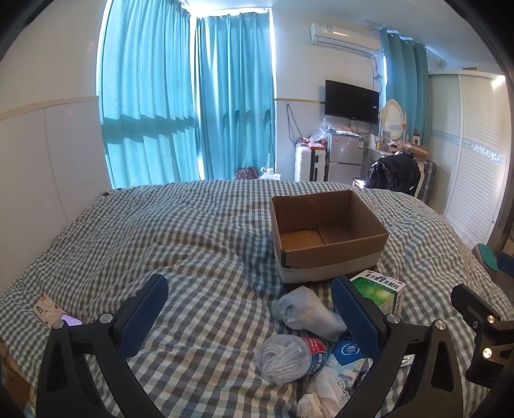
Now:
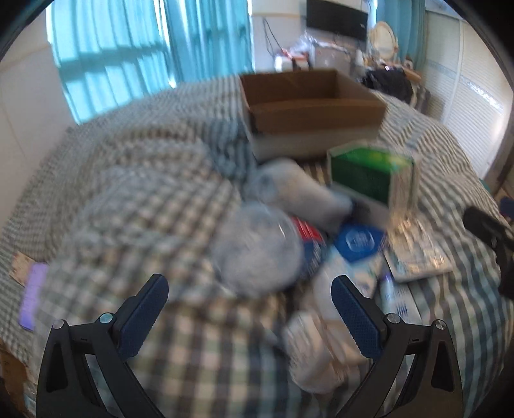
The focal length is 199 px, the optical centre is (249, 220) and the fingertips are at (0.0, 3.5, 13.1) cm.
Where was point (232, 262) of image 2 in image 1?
[267, 364]
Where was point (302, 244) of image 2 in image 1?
[311, 355]
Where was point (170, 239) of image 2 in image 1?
[226, 348]
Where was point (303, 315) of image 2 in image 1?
[308, 395]
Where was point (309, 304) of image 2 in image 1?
[312, 390]
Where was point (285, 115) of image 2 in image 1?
[308, 256]
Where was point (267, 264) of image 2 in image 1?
[289, 367]
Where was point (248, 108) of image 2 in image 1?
[280, 244]
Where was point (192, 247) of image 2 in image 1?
[243, 354]
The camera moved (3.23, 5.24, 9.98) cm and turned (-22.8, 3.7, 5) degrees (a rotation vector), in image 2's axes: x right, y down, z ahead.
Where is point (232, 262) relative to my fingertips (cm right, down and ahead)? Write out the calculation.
Same point in image 1: (267, 364)
Lens distortion: too large to triangulate
Depth by eye ≈ 14.5 cm
Right of the camera = (x - centre x) · depth / focal length = (232 - 249) · 14.5 / 199 = -1.2 cm
Down from the camera = (y - centre y) · depth / focal length = (262 - 220) · 14.5 / 199 = 3.1 cm
From the fingertips = (right, down, depth) - fingertips = (-1.2, 3.1, 14.5) - (0.0, 3.5, 13.1) = (-1.2, -0.4, 1.4) cm
Would the fingertips close on that exact spot? no
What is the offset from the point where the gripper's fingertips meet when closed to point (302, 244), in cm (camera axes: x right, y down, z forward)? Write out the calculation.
Same point in image 1: (311, 355)
Lens distortion: too large to triangulate
Depth by eye ≈ 13.7 cm
Right of the camera ≈ 3.8 cm
Down from the camera ≈ 1.7 cm
From the fingertips = (right, down, depth) - fingertips = (3.8, 1.7, 13.7) - (0.0, 3.5, 13.1) = (3.8, -1.8, 0.6) cm
Would the fingertips close on that exact spot? maybe
